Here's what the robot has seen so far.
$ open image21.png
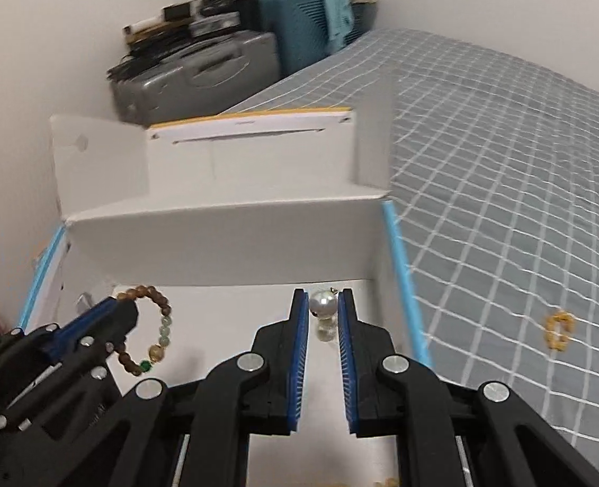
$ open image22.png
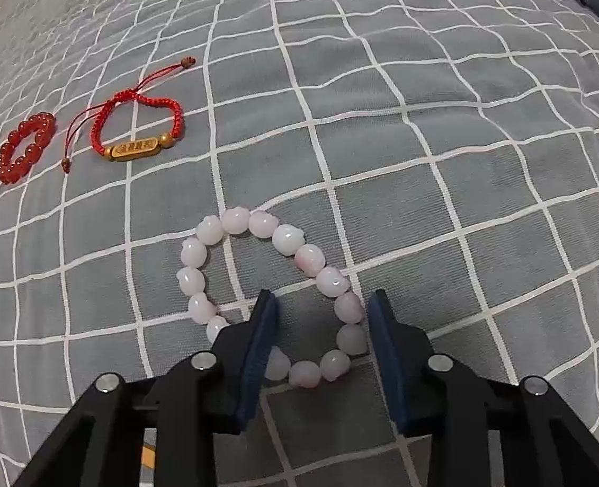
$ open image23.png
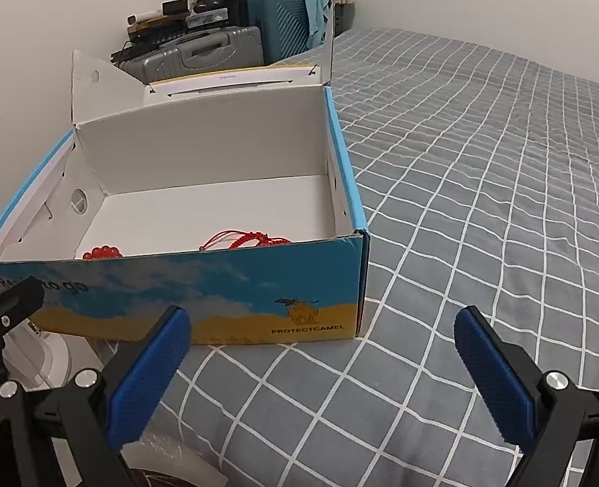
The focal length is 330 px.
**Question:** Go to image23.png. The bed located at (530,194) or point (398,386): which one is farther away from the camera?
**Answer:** the bed located at (530,194)

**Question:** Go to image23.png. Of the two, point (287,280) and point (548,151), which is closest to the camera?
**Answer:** point (287,280)

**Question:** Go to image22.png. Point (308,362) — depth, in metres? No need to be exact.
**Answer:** 0.12 metres

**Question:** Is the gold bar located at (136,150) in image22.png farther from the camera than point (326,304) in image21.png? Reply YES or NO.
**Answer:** YES

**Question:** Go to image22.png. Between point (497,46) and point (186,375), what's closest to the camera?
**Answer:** point (186,375)

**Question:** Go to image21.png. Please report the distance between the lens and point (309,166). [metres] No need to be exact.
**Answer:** 0.48 metres

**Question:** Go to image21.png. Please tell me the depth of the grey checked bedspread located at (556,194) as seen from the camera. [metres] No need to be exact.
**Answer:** 0.43 metres

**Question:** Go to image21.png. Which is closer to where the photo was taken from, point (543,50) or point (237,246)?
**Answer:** point (237,246)

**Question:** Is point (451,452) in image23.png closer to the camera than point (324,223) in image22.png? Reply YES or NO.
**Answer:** NO

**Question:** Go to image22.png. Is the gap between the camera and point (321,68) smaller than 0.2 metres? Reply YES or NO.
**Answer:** YES

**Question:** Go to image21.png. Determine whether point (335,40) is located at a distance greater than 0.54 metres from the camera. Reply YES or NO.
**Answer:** YES

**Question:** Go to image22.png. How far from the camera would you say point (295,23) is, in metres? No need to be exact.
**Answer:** 0.19 metres

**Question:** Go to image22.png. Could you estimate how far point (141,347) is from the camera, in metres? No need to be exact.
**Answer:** 0.12 metres

